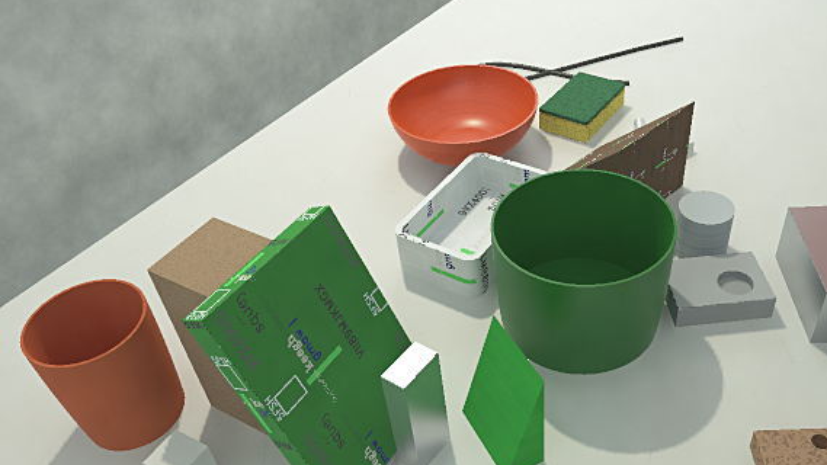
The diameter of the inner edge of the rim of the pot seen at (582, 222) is 16 centimetres.
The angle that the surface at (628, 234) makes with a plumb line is 3 degrees.
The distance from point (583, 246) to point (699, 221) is 12 centimetres.
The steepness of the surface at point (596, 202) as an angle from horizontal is 89 degrees.
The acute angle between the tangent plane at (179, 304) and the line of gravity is 0 degrees.
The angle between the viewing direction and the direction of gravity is 51 degrees.
